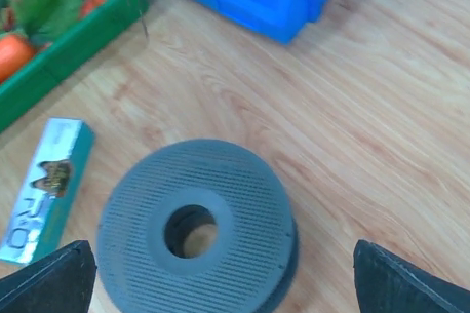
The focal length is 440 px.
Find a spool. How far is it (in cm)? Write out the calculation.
Location: (223, 193)
Edge pixels: (96, 240), (298, 240)
Apparent size = 298 - 96 = 202 px
True size ≈ 20.1 cm
Distance from the camera = focal length · true size / apparent size = 440 · 20.1 / 202 = 43.8 cm
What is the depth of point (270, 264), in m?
0.395
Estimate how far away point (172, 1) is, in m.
0.637
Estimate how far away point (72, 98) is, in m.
0.617
